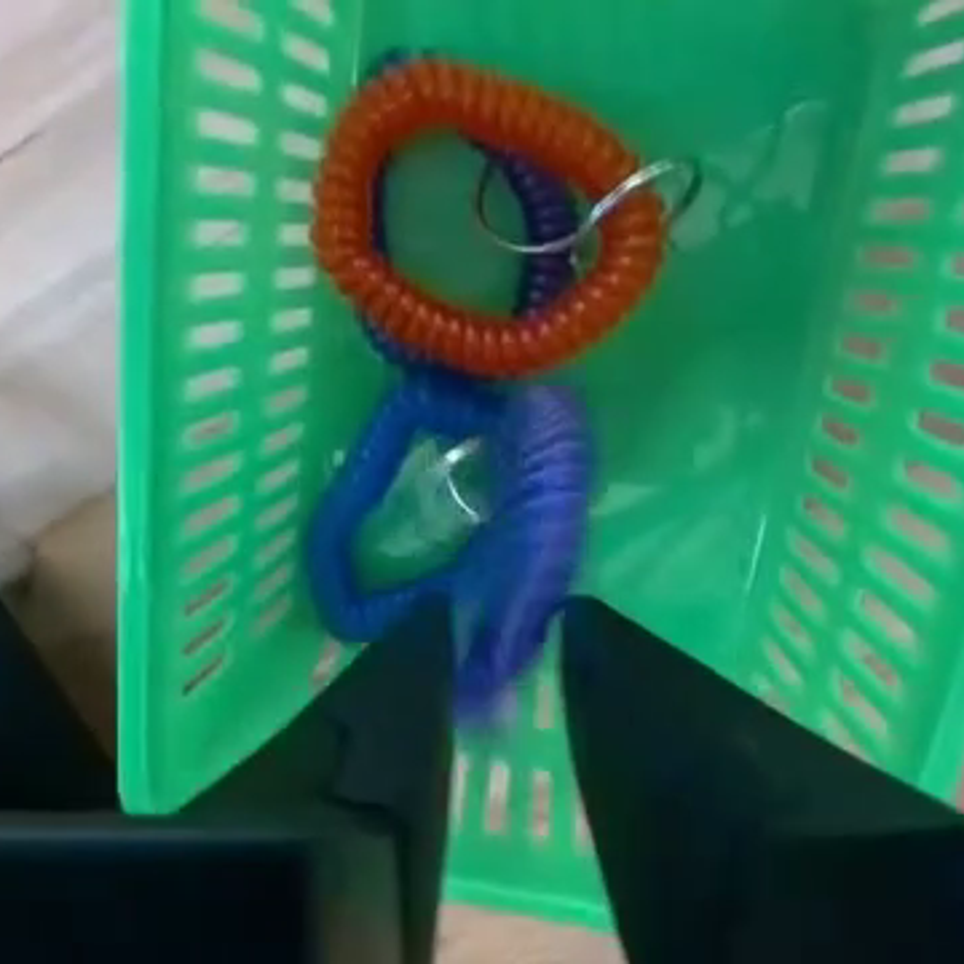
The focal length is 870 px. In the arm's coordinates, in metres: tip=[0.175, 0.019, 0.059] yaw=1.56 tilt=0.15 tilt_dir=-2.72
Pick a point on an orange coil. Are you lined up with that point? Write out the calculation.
Orange coil: pixel (483, 215)
Going straight down, the gripper lands at: (494, 530)
Offset right in the picture ≈ -0.003 m
Offset up in the picture ≈ 0.056 m
Picture right, in the arm's axes = (cos(yaw), sin(yaw)) = (cos(1.56), sin(1.56)) = (0.011, 1.000)
Picture up, in the arm's axes = (-sin(yaw), cos(yaw)) = (-1.000, 0.011)
Move = offset right × picture right + offset up × picture up = -0.003 × (0.011, 1.000) + 0.056 × (-1.000, 0.011) = (-0.056, -0.002) m
Target = tip + move = (0.175, 0.019) + (-0.056, -0.002) = (0.119, 0.017) m
Length of the move = √((-0.056)² + (-0.002)²) = 0.056 m
Lined up (within 0.02 m)? 0.056 ≥ 0.02, so no
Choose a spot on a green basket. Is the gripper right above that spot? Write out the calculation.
Green basket: pixel (178, 403)
Going straight down, the gripper lands at: (494, 530)
Offset right in the picture ≈ -0.044 m
Offset up in the picture ≈ 0.029 m
Picture right, in the arm's axes = (cos(yaw), sin(yaw)) = (cos(1.56), sin(1.56)) = (0.011, 1.000)
Picture up, in the arm's axes = (-sin(yaw), cos(yaw)) = (-1.000, 0.011)
Move = offset right × picture right + offset up × picture up = -0.044 × (0.011, 1.000) + 0.029 × (-1.000, 0.011) = (-0.029, -0.044) m
Target = tip + move = (0.175, 0.019) + (-0.029, -0.044) = (0.146, -0.025) m
Length of the move = √((-0.029)² + (-0.044)²) = 0.053 m
Lined up (within 0.02 m)? 0.053 ≥ 0.02, so no
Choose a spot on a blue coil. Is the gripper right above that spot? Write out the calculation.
Blue coil: pixel (365, 539)
Going straight down, the gripper lands at: (494, 530)
Offset right in the picture ≈ -0.025 m
Offset up in the picture ≈ -0.003 m
Picture right, in the arm's axes = (cos(yaw), sin(yaw)) = (cos(1.56), sin(1.56)) = (0.011, 1.000)
Picture up, in the arm's axes = (-sin(yaw), cos(yaw)) = (-1.000, 0.011)
Move = offset right × picture right + offset up × picture up = -0.025 × (0.011, 1.000) + (-0.003) × (-1.000, 0.011) = (0.003, -0.025) m
Target = tip + move = (0.175, 0.019) + (0.003, -0.025) = (0.178, -0.006) m
Length of the move = √(0.003² + (-0.025)²) = 0.025 m
Lined up (within 0.02 m)? 0.025 ≥ 0.02, so no
